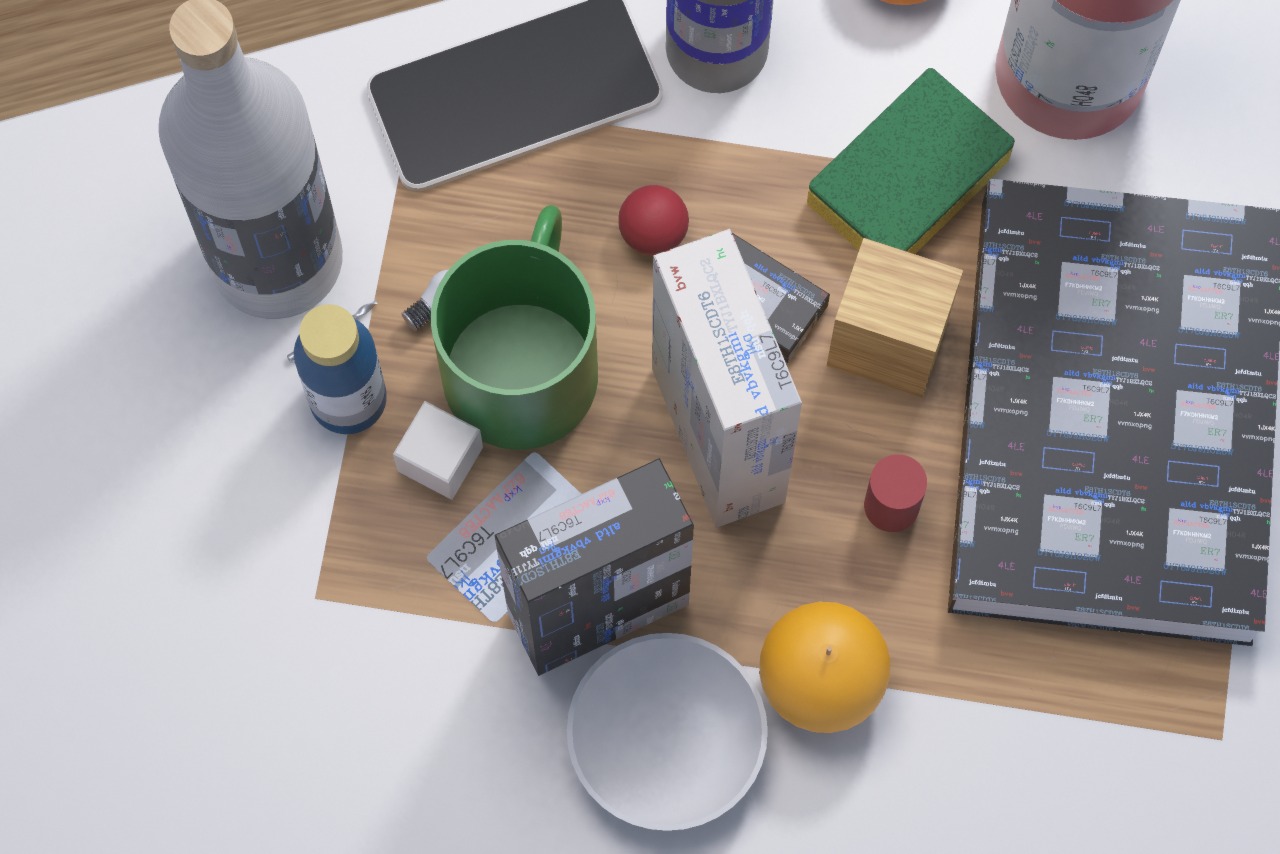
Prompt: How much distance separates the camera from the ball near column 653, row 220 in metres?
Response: Looks like 1.65 m.

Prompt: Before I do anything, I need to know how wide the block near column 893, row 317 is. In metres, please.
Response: It's about 0.06 m across.

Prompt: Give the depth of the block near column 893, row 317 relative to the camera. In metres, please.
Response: 1.59 m, roughly.

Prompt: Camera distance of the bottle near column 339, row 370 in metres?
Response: Somewhere near 1.57 m.

